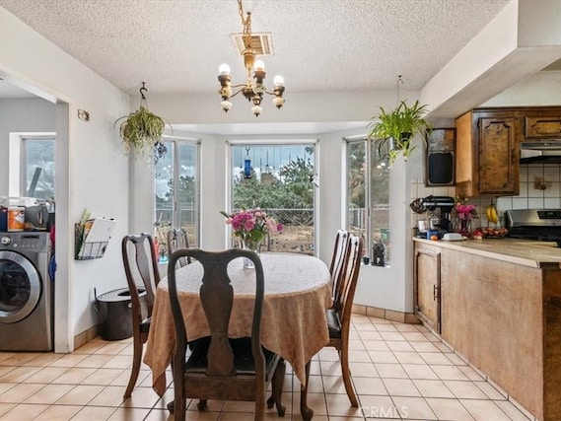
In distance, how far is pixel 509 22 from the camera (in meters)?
2.09

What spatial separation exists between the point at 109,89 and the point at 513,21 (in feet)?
11.2

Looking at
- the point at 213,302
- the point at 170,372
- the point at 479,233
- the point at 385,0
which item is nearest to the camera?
the point at 213,302

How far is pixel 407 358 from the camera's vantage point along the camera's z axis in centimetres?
269

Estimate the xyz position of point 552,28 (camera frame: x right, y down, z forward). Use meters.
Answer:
(1.61, -1.08, 1.99)

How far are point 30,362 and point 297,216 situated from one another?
9.77 ft

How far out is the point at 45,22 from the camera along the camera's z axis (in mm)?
2370

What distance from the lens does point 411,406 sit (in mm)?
2025

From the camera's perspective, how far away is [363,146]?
396 cm

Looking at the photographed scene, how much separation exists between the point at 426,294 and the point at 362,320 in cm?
75

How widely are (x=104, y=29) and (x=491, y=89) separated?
2.97 metres

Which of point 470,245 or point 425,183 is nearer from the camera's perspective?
point 470,245

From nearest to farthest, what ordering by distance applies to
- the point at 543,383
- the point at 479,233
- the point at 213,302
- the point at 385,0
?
the point at 213,302
the point at 543,383
the point at 385,0
the point at 479,233

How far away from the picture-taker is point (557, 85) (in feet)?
10.4

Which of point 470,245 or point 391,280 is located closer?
point 470,245

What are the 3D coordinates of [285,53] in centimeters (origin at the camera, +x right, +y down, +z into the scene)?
(4, -128, 278)

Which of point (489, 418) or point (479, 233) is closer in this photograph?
point (489, 418)

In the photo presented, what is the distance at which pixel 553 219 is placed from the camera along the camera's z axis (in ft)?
11.2

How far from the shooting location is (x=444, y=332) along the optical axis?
2.85 metres

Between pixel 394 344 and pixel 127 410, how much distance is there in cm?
213

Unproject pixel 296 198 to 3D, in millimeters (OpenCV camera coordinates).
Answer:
(204, -153, 4365)

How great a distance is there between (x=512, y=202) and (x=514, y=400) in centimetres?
218

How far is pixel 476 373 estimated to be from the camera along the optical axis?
244cm
